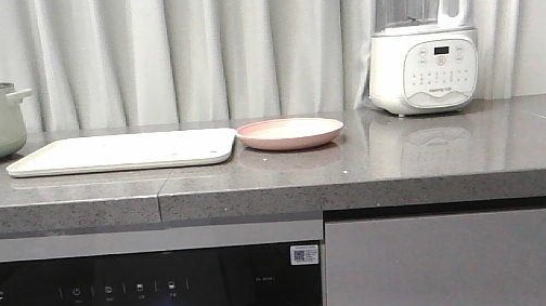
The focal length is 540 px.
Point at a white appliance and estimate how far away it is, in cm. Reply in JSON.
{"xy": [423, 68], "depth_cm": 108.7}
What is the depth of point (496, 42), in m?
1.25
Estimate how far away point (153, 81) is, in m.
1.31
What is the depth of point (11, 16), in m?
1.28
